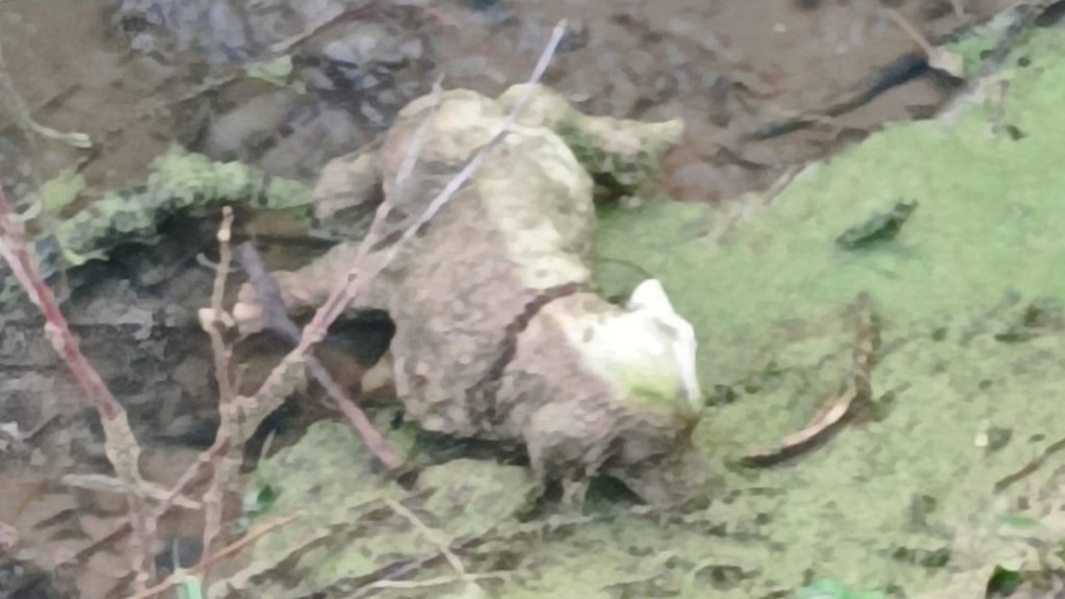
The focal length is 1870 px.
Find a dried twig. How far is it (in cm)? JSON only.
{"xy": [224, 388], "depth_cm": 95.7}
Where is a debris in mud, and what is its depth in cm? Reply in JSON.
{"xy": [835, 404], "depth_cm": 114.9}
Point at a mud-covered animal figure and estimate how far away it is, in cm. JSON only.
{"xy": [517, 287], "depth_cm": 114.0}
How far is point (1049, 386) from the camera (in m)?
1.120
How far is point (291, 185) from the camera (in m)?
1.387
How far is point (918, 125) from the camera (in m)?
1.379
